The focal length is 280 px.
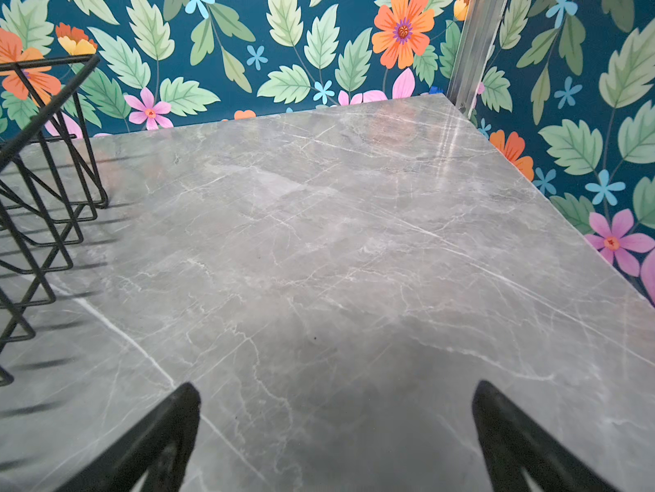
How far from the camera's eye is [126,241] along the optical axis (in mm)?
254

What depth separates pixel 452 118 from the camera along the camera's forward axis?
0.36 meters

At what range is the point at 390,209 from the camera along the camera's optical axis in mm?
261

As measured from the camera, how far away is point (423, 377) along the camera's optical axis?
6.70 inches

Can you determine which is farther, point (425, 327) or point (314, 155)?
point (314, 155)

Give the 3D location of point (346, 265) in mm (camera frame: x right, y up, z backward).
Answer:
(17, -14, -224)

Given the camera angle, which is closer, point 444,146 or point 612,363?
point 612,363

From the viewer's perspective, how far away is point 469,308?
196 millimetres

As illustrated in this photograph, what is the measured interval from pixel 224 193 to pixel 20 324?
0.17 m

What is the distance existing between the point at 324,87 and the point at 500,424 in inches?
17.04

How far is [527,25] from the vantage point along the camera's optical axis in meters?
0.32

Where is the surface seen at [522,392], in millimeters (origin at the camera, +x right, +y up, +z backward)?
(114, -80, -162)

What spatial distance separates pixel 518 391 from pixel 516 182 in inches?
7.76

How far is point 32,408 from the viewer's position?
0.17 m

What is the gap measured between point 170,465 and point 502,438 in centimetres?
9.3

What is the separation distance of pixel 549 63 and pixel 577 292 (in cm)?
25.3

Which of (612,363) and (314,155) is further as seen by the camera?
(314,155)

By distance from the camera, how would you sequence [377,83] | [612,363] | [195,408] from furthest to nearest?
[377,83]
[612,363]
[195,408]

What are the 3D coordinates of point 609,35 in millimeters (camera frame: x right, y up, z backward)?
(254, 179, -236)

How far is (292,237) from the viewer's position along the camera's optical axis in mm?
245

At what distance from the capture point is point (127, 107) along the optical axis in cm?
39.2

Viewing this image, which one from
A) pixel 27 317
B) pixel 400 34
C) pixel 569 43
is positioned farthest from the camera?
pixel 400 34

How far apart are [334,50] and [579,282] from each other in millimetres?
377
